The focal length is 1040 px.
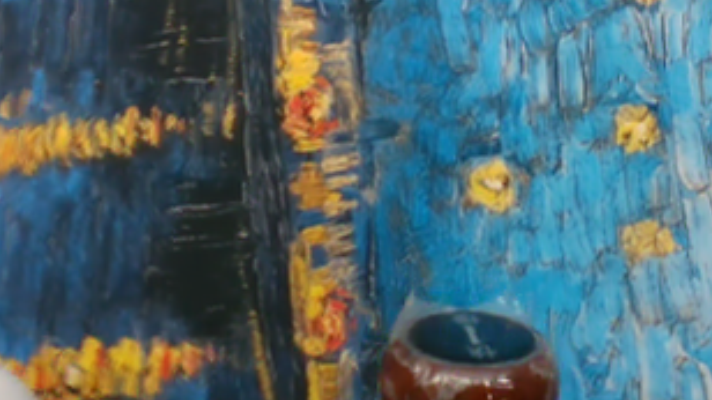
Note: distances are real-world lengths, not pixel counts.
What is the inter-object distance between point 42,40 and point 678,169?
1.003ft

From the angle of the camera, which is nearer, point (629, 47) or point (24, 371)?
point (24, 371)

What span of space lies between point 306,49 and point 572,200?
146 millimetres

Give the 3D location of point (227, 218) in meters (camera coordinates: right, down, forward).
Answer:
(-0.056, 0.008, 0.472)

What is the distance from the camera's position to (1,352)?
1.506 feet

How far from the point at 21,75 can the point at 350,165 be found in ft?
0.54

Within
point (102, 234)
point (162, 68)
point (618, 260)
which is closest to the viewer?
point (618, 260)

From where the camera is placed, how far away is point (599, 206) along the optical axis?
45.5cm

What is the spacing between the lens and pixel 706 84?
0.47 metres

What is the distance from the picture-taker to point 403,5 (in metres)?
0.51

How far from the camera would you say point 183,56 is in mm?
508

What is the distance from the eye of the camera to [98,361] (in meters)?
0.45

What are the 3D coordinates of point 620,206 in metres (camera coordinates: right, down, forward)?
(0.117, 0.003, 0.454)

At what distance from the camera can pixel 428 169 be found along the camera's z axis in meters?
0.47

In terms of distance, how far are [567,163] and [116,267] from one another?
20.3cm

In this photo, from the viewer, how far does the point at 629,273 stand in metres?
0.44

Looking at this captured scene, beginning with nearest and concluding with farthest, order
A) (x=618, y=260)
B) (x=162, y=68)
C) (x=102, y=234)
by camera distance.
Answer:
(x=618, y=260)
(x=102, y=234)
(x=162, y=68)

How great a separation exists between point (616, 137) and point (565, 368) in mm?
111

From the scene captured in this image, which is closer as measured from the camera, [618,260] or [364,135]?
[618,260]

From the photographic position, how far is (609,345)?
1.412 ft

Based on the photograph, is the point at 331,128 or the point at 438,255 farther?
the point at 331,128

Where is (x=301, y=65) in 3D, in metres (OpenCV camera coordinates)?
(-0.025, -0.063, 0.498)

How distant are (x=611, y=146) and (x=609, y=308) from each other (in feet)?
0.25
